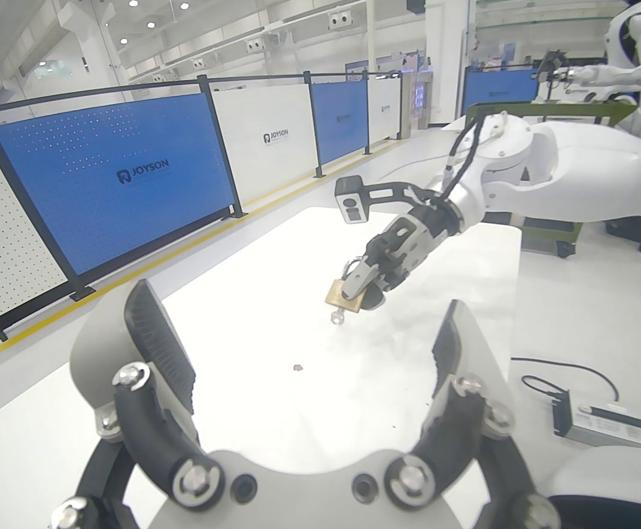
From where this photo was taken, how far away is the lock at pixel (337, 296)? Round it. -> The lock at pixel (337, 296) has a depth from the camera of 35 cm.
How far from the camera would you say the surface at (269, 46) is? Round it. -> The camera is separated from the surface at (269, 46) by 480 cm.
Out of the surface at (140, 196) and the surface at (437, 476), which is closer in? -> Between the surface at (140, 196) and the surface at (437, 476), the lens is nearest to the surface at (437, 476).
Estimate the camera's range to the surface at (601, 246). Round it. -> The z-distance from the camera to the surface at (601, 246) is 166 cm.
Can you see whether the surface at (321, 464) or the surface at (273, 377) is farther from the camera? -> Ranking the surface at (321, 464) and the surface at (273, 377) by depth, the farther comes out as the surface at (273, 377).
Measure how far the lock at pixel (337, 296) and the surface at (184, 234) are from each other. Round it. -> The distance from the lock at pixel (337, 296) to the surface at (184, 234) is 233 cm.
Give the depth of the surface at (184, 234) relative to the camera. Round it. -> The surface at (184, 234) lies at roughly 236 cm from the camera.
